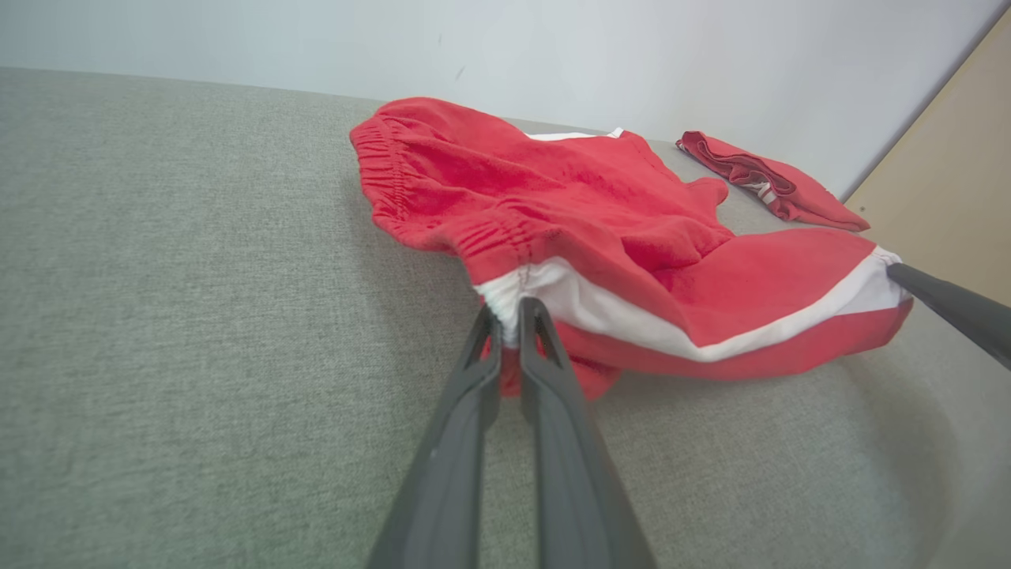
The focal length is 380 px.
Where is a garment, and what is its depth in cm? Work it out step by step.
Pixel: (704, 295)
Opposite edges: (356, 148), (823, 361)
Apparent size = sqrt((823 - 356)**2 + (361 - 148)**2) = 513 px
True size ~ 27.7 cm
Depth = focal length * true size / apparent size = 380 * 27.7 / 513 = 20.5 cm
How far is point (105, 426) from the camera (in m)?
0.113
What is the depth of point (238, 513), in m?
0.111
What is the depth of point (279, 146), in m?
0.235
